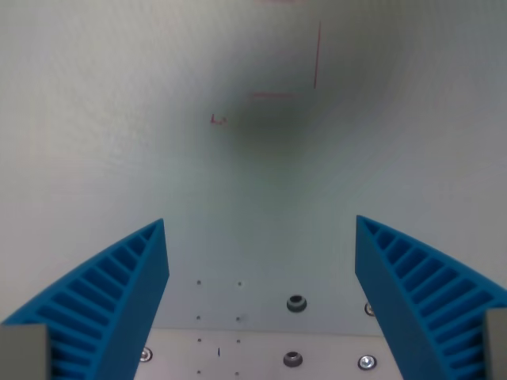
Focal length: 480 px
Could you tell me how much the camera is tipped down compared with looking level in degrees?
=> 71 deg
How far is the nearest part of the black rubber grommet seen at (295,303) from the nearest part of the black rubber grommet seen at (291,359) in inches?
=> 1.6 inches
